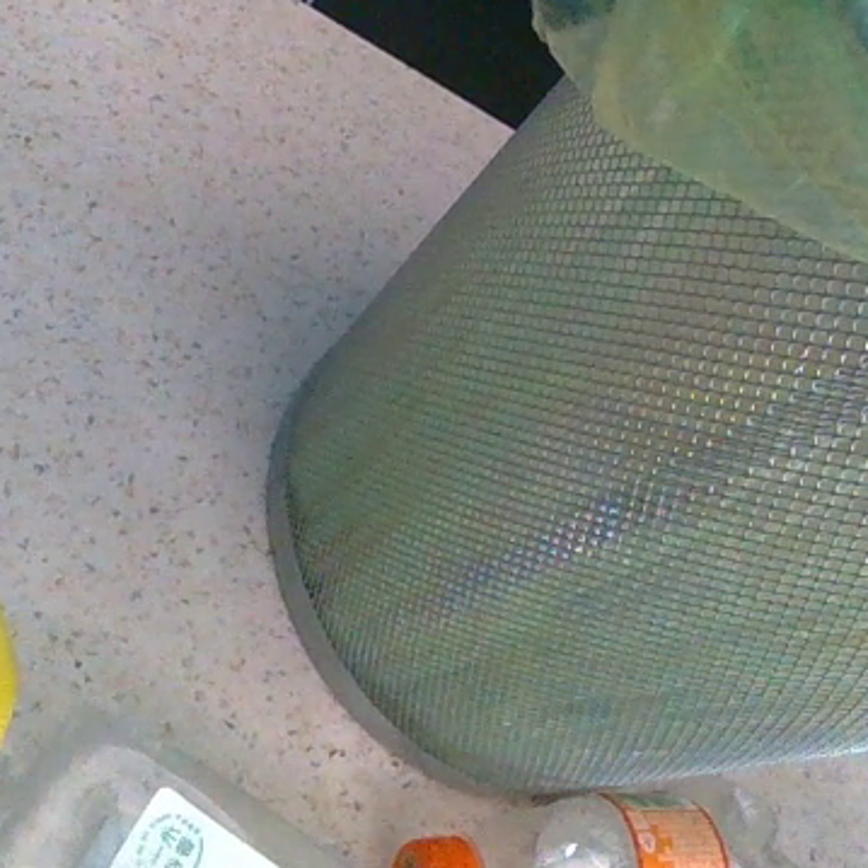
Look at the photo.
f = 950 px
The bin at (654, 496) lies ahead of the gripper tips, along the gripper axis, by 10.5 cm.
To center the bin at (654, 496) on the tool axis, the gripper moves 4.1 cm to the right and 6.5 cm down.
